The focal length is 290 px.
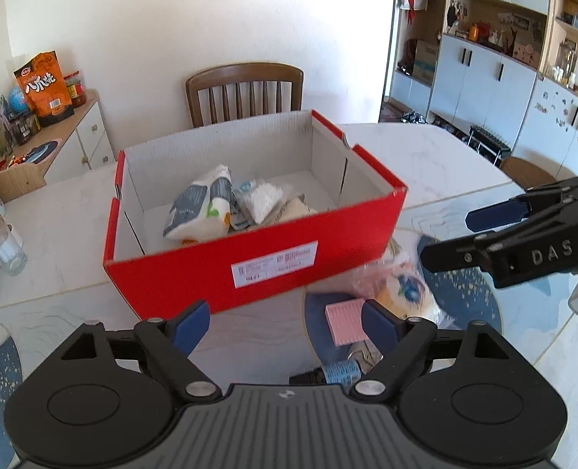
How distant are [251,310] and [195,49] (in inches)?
40.12

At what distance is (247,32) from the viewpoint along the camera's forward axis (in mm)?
889

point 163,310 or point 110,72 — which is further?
point 110,72

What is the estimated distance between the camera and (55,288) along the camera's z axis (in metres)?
0.30

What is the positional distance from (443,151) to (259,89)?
2.552 feet

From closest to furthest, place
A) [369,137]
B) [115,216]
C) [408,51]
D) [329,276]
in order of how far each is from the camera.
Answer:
[115,216] < [329,276] < [369,137] < [408,51]

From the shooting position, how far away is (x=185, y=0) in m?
0.72

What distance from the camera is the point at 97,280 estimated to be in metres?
0.31

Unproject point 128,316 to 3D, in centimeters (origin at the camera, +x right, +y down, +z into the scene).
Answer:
(-17.7, 9.0, 27.3)

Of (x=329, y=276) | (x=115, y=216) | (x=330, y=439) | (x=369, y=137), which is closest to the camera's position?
(x=330, y=439)

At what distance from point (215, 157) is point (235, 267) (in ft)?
0.69

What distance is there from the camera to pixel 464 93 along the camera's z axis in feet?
6.20

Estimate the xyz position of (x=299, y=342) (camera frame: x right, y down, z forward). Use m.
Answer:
(0.010, 0.106, 0.270)

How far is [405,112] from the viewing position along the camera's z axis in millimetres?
2468

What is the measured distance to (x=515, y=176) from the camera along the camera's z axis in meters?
0.54

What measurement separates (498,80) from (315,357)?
2.38m

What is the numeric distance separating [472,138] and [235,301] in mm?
2338

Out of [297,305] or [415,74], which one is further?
[415,74]

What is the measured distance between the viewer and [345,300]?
1.000ft

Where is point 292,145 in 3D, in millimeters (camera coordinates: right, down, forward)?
(5, -138, 430)

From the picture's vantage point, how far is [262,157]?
0.43m

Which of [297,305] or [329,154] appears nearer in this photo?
[297,305]

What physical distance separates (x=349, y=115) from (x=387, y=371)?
4.724 ft
